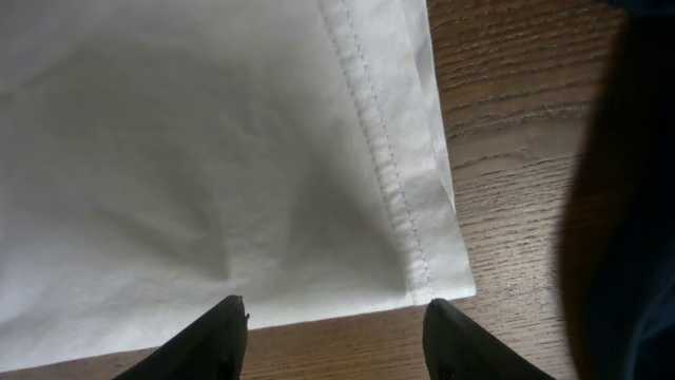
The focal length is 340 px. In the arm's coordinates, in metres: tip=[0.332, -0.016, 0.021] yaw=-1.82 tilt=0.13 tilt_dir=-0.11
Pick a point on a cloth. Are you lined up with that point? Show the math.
Cloth: pixel (226, 167)
Spot straight below the gripper: (336, 259)
Error right in the image ≈ -0.037 m
Error up in the image ≈ 0.034 m
Image right, in the arm's axes = (cos(yaw), sin(yaw)) = (cos(-1.82), sin(-1.82)) = (-0.247, -0.969)
Image up, in the arm's axes = (-sin(yaw), cos(yaw)) = (0.969, -0.247)
Move = error right × image right + error up × image up = -0.037 × (-0.247, -0.969) + 0.034 × (0.969, -0.247) = (0.042, 0.027) m
Goal = tip + move = (0.332, -0.016) + (0.042, 0.027) = (0.374, 0.011) m
Distance to move = √(0.042² + 0.027²) = 0.050 m
Lined up (within 0.02 m)? 0.050 ≥ 0.02, so no
